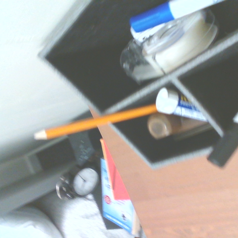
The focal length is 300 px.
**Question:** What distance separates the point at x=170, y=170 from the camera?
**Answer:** around 35cm

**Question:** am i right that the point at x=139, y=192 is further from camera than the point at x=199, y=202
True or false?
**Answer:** true

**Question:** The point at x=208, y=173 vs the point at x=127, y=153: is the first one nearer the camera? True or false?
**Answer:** true

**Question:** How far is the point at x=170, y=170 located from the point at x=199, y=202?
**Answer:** around 5cm

